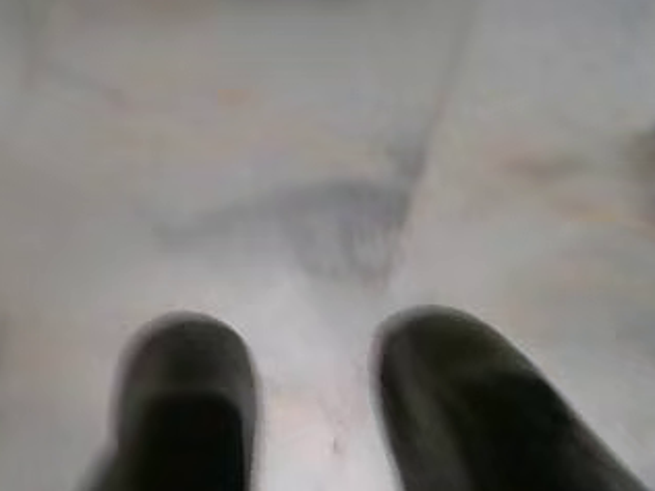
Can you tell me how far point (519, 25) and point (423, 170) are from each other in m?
0.151

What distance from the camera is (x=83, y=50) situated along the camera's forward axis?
665 mm

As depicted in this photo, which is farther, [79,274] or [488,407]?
[79,274]

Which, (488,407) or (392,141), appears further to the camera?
(392,141)

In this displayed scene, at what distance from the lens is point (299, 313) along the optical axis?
0.667 meters

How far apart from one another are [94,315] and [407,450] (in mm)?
588

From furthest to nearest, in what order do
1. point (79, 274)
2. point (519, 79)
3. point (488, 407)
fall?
point (519, 79) > point (79, 274) > point (488, 407)

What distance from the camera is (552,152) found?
28.56 inches

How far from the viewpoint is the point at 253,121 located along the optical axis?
68.2cm

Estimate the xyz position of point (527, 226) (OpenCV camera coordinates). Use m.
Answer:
(0.162, -0.014, 0.712)

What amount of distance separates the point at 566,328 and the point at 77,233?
1.326 ft

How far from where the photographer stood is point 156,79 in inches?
26.46

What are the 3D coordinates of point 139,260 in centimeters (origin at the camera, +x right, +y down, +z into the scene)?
(-14.9, 1.1, 64.8)

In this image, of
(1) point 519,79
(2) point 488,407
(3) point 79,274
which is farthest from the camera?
(1) point 519,79

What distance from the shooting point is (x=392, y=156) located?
70.0 centimetres

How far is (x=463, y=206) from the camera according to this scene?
27.74 inches

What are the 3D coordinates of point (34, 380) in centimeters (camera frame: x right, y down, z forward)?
(-22.8, 10.4, 61.9)

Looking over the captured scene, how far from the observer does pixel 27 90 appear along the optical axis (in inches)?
25.65

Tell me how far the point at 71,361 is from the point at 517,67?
440mm

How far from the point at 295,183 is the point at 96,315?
0.630ft

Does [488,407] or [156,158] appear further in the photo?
[156,158]

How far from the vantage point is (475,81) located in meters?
0.723

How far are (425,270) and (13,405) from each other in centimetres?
34.6
